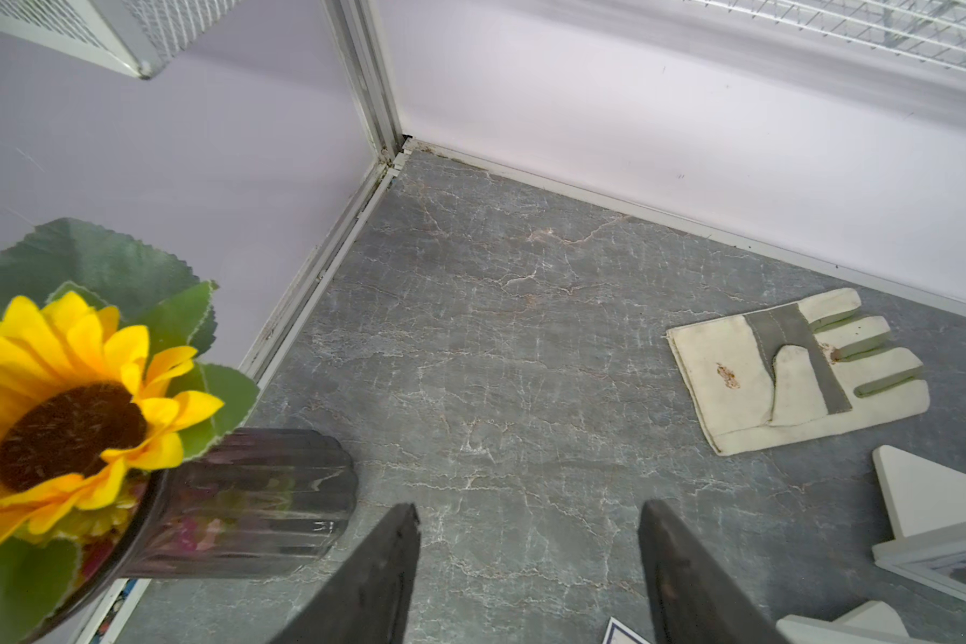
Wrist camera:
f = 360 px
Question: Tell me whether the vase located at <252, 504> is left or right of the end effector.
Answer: Relative to the gripper, the vase located at <252, 504> is on the left.

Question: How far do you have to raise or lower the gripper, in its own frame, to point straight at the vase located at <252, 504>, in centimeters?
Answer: The gripper's vertical error to the vase located at <252, 504>, expressed in its own frame, is 12.9 centimeters down.

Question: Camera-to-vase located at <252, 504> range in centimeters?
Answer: The distance from the camera to the vase located at <252, 504> comes out to 24.6 centimeters.

